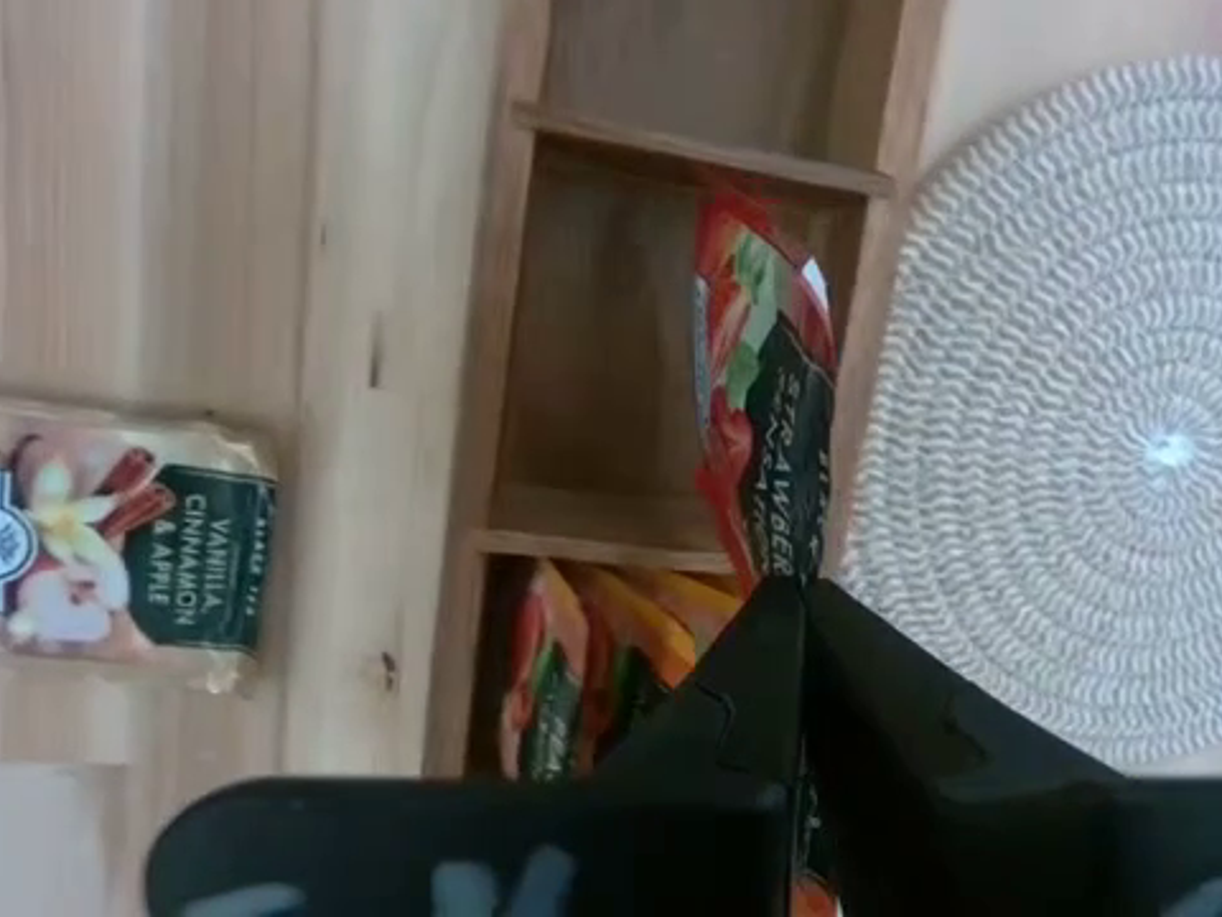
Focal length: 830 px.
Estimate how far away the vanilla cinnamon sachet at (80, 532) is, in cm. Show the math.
True size ≈ 5.8 cm
Endpoints: (68, 659), (92, 410)
Apparent size = √((92 - 68)² + (659 - 410)²) = 250 px
Distance from the camera = focal length · true size / apparent size = 830 · 5.8 / 250 = 19.3 cm
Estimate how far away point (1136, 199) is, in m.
0.21
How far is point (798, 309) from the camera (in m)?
0.11
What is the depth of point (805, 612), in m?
0.10
